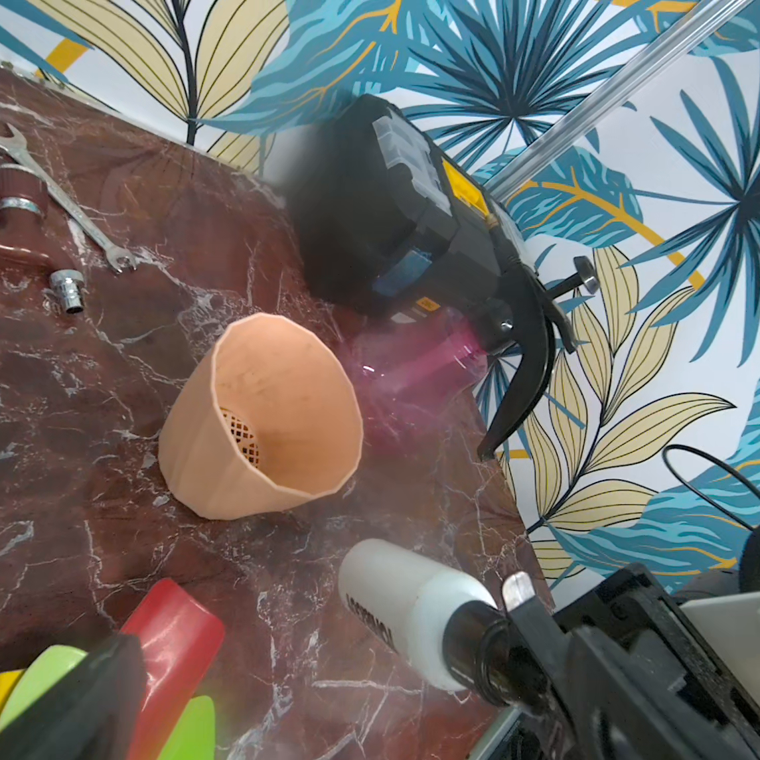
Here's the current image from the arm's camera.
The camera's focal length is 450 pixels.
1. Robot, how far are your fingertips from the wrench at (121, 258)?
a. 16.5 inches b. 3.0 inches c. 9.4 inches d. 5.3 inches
a
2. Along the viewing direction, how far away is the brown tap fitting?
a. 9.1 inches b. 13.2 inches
b
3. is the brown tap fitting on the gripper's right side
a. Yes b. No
b
